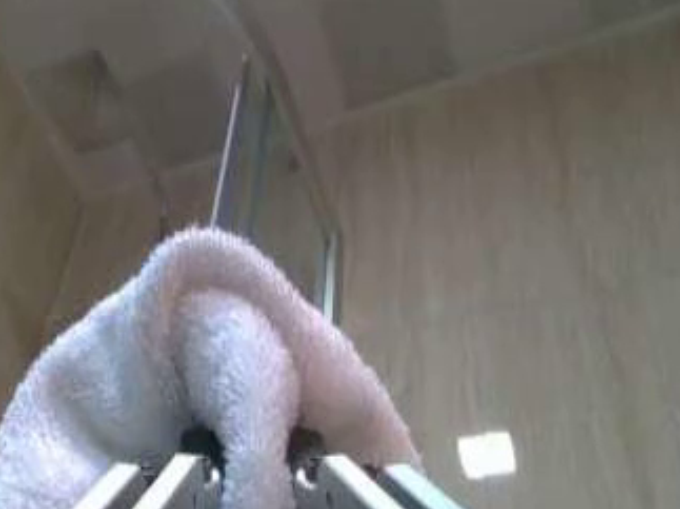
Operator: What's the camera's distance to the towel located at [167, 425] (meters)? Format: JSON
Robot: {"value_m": 0.194}
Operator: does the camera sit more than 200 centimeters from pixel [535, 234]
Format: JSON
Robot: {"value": false}
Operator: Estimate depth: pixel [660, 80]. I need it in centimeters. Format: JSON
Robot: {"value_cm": 153.1}
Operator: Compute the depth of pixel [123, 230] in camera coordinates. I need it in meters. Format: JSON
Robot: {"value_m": 1.860}
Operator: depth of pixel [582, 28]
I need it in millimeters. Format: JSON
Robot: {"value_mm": 1614}
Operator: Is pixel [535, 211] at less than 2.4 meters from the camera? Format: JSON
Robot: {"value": true}
